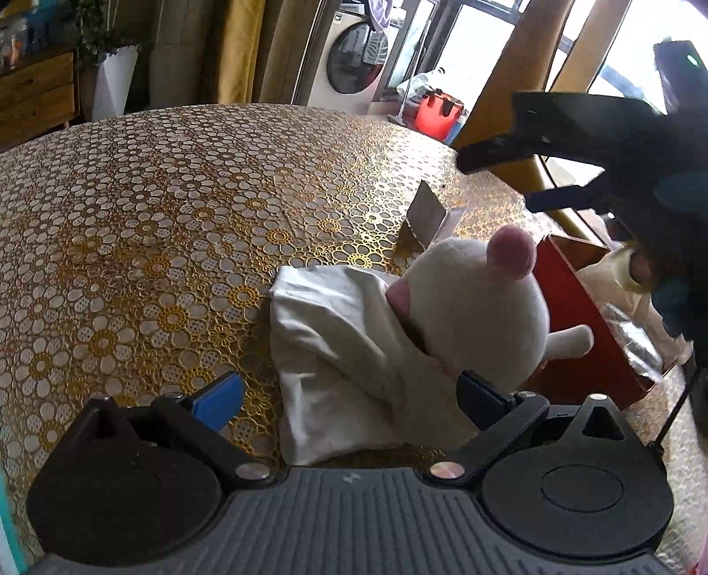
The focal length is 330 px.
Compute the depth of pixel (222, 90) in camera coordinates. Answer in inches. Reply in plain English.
44.0 inches or so.
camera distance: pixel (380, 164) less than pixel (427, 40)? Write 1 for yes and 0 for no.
1
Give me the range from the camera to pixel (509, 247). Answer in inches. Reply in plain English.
I'd say 5.3 inches.
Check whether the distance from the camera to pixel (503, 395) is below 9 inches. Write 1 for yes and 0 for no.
1
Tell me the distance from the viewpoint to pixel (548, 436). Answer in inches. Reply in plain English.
Somewhere near 2.9 inches.
